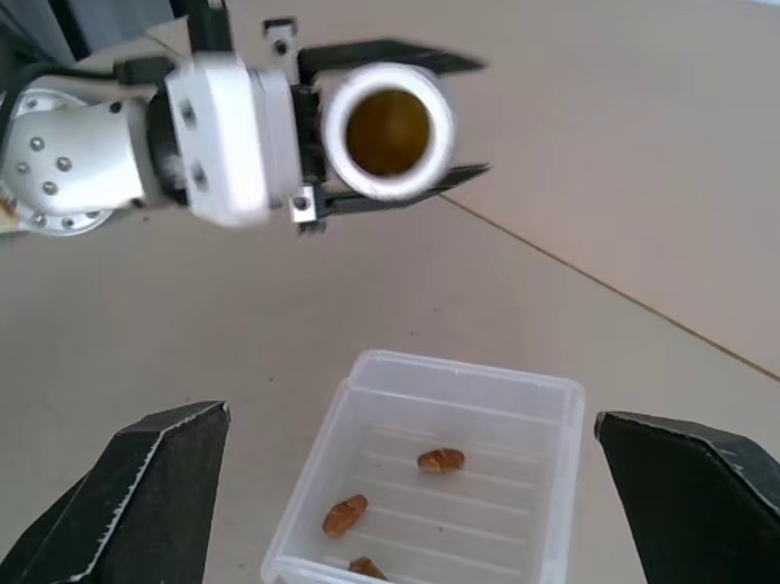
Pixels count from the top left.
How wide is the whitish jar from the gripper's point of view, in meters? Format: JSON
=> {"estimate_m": 0.046}
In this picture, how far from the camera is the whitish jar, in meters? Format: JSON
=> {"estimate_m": 0.213}
